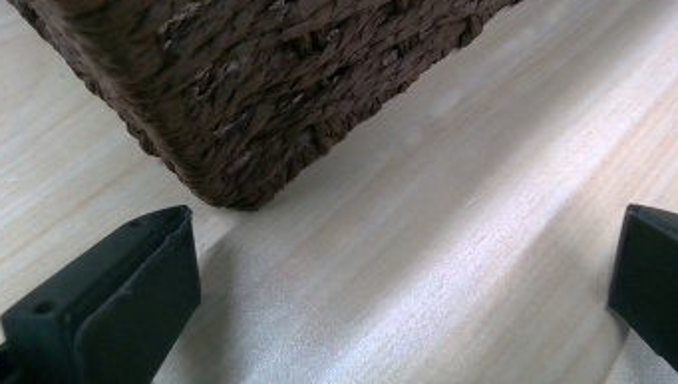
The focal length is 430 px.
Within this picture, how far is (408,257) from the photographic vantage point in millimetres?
101

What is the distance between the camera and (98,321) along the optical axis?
0.058m

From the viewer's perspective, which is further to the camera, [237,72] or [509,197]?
[509,197]

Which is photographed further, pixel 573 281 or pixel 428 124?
pixel 428 124

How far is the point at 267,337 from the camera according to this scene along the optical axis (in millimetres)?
94

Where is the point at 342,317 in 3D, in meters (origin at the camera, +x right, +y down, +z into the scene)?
(0.001, 0.028, 0.095)

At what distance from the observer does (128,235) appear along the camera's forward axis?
0.240ft

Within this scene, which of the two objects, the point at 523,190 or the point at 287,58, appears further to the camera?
the point at 523,190

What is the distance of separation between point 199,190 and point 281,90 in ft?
0.082

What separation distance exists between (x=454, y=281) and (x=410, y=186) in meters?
0.026

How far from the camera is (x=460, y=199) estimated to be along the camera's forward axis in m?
0.107

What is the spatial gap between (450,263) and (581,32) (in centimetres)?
8.7

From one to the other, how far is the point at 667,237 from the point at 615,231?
0.112 feet

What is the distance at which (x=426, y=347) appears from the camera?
0.301ft

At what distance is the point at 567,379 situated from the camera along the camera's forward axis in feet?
0.287

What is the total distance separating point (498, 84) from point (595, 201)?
0.042 m

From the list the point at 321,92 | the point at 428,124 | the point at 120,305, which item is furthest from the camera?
the point at 428,124

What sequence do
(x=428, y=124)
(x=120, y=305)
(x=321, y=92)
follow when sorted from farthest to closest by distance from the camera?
(x=428, y=124)
(x=321, y=92)
(x=120, y=305)

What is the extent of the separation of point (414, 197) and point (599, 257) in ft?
0.150

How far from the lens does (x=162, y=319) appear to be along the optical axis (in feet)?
0.244

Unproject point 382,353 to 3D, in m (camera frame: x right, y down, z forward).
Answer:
(0.009, 0.034, 0.092)

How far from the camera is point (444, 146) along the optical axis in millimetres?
114

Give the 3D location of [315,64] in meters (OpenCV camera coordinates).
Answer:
(-0.005, -0.025, 0.086)
